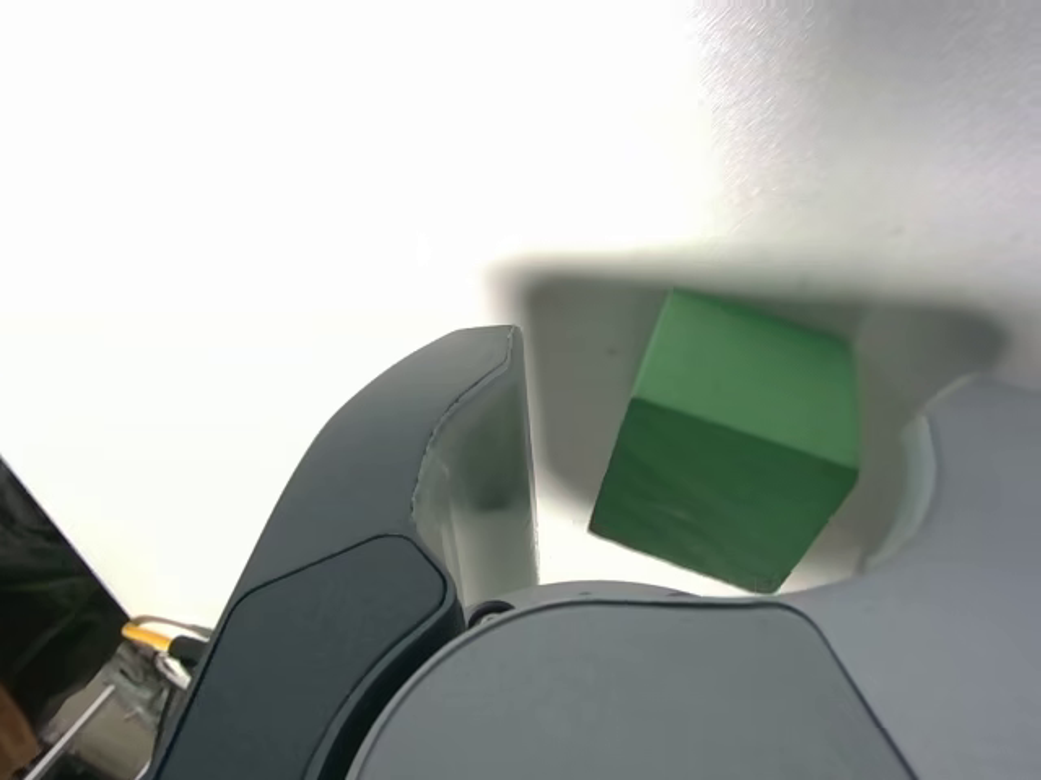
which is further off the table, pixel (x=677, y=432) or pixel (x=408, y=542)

Pixel (x=408, y=542) is higher.

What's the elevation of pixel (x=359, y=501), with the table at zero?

It's 8.0 cm up.

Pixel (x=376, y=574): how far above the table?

It's 8.9 cm up.

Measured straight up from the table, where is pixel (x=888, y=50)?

Its height is 0.0 cm.

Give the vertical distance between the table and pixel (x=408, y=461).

It's 7.2 cm up.

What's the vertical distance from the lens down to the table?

The camera is at 12.3 cm.

